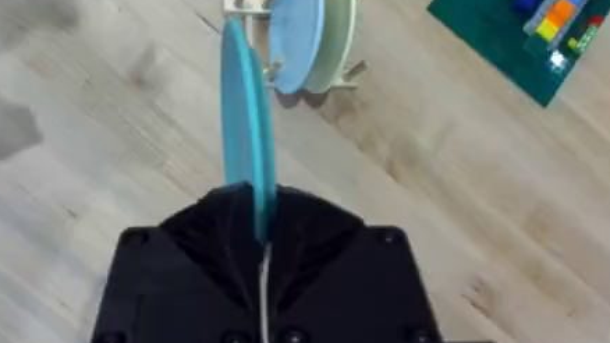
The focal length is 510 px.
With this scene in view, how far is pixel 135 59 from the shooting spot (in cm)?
44.9

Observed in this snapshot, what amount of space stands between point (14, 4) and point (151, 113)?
0.153 m

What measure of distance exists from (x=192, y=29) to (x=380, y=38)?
0.183 m

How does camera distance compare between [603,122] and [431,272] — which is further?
[603,122]

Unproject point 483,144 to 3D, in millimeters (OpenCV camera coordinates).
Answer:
(177, -27, 527)

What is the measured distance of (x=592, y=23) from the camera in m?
0.554

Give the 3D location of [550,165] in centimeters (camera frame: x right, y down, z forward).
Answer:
(24.9, -0.7, 54.4)

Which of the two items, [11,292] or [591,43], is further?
[591,43]

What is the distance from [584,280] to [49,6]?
1.907ft

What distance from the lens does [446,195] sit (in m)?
0.514

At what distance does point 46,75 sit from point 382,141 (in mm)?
315

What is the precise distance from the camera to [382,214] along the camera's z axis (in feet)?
1.631

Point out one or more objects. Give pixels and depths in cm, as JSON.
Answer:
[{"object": "cream plate", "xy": [333, 0], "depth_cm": 38.8}]

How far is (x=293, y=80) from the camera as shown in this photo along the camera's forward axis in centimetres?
40.7

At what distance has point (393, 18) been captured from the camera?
512 mm

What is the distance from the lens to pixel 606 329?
1.800ft

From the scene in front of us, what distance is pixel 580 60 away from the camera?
0.560m

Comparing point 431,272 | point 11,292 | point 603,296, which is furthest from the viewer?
point 603,296
